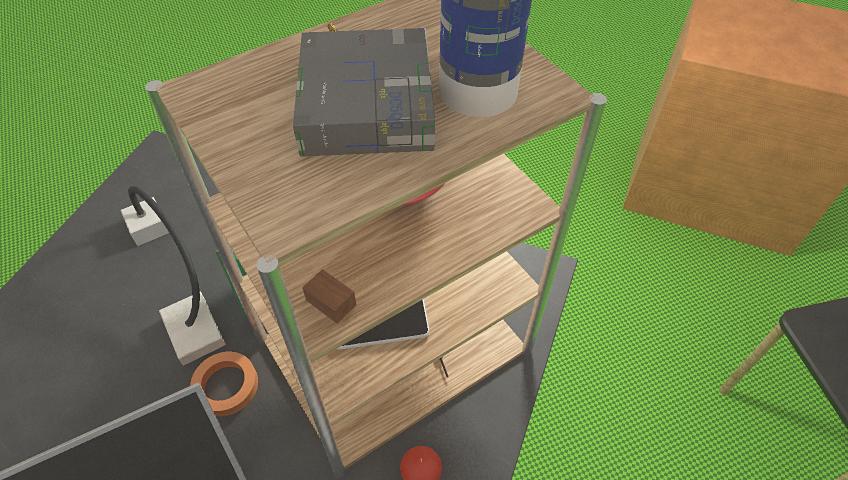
The 3D distance between the box @ 364,93 and the surface at 50,201 comes to 2.4 metres.
The 3D distance between the block @ 329,296 and the surface at 538,148 comes to 2.1 metres.
The 3D distance between the surface at 718,475 and the surface at 547,7 comes to 2.5 metres.
The 3D distance between the surface at 833,123 and the surface at 286,275 comes to 1.8 metres.
